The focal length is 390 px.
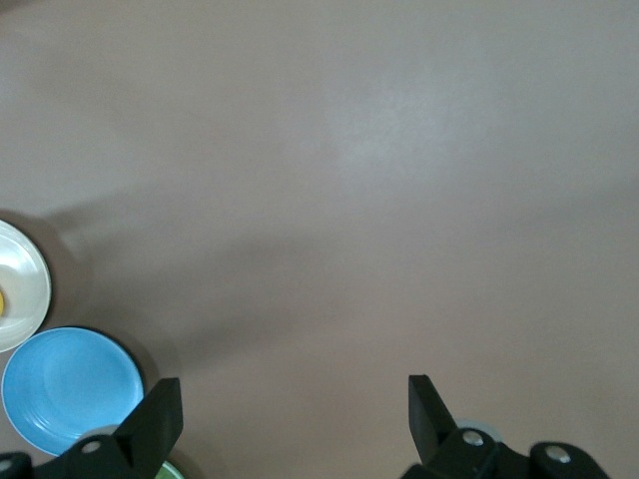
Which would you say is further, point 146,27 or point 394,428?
point 394,428

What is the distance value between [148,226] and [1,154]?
21.6 cm

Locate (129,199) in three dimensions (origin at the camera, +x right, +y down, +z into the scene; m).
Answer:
(-0.264, -0.058, 0.526)

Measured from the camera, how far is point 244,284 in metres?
0.544

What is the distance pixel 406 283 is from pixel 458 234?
99 millimetres

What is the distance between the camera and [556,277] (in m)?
0.543

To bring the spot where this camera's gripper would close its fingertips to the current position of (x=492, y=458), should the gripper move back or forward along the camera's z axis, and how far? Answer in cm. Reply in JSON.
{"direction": "back", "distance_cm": 6.7}

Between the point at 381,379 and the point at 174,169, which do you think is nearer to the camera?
the point at 174,169

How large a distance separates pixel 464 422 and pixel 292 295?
0.323 m

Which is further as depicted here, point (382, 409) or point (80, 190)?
point (382, 409)

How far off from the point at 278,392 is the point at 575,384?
17.35 inches

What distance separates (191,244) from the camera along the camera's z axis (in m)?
0.536

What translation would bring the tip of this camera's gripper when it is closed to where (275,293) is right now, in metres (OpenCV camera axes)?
(-0.055, 0.015, 0.382)

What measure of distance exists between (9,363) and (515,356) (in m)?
0.719

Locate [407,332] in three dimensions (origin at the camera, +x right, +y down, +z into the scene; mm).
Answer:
(123, 132, 554)

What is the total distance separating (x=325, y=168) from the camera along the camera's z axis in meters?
0.521

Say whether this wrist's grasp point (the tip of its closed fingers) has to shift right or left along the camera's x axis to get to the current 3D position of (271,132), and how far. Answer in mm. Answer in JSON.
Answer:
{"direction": "left", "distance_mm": 57}

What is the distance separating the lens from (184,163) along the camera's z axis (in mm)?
519

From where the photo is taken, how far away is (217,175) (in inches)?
20.54

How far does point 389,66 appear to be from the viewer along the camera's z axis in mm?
500

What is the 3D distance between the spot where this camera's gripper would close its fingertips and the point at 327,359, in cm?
41.2

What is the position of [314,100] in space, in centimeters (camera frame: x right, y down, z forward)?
(-1.1, -18.5, 50.7)

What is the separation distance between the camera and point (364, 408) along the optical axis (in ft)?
1.874

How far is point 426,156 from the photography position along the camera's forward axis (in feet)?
1.700

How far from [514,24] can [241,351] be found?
22.66 inches
